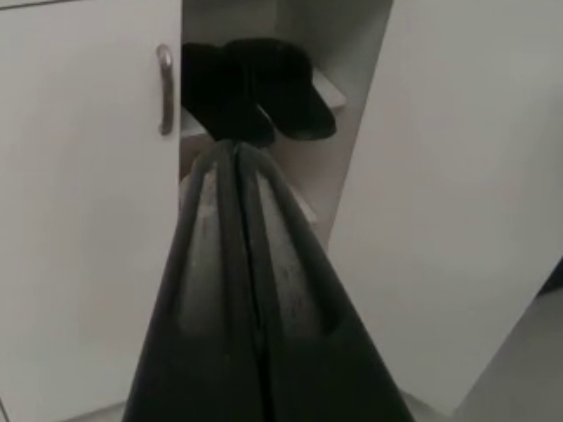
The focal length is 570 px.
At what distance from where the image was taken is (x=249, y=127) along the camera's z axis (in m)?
0.642

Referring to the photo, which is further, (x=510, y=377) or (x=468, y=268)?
(x=510, y=377)

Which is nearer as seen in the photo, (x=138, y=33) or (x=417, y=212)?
(x=138, y=33)

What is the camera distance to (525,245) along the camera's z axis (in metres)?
0.704

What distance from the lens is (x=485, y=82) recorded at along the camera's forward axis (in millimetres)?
615

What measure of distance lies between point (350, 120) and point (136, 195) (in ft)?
0.983

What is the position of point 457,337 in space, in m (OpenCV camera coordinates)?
(0.236, 0.172, 0.832)

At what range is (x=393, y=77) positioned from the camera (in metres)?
0.661

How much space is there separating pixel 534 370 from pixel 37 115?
1.191m

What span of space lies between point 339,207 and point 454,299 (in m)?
0.189

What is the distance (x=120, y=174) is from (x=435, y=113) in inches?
13.91

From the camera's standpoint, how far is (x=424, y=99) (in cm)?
65.8

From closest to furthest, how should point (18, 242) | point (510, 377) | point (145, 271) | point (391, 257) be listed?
point (18, 242)
point (145, 271)
point (391, 257)
point (510, 377)

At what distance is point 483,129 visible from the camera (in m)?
0.645

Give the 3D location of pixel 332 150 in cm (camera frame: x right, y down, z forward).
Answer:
(6.7, -8.3, 79.0)

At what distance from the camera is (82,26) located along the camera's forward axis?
1.449 feet

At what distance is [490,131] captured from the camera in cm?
64.4

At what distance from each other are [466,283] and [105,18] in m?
0.557

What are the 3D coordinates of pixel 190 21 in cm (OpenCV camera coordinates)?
(-12.7, -26.4, 76.9)

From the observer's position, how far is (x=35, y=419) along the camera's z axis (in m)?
0.775

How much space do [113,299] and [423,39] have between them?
462 millimetres

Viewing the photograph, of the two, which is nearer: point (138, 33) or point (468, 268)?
point (138, 33)

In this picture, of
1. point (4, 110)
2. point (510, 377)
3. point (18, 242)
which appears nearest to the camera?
point (4, 110)
